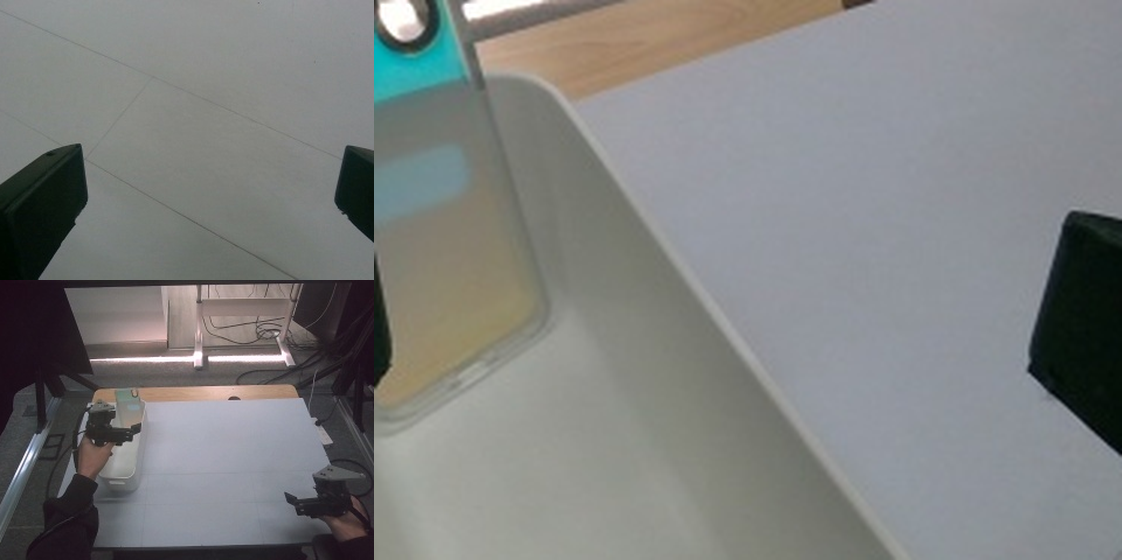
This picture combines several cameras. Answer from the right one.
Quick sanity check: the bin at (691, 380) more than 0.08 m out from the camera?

yes

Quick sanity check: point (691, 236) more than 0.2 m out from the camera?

yes

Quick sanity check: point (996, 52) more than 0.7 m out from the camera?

no

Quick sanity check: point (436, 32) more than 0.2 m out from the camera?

no

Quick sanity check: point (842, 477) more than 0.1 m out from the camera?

yes

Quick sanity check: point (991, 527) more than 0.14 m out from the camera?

yes

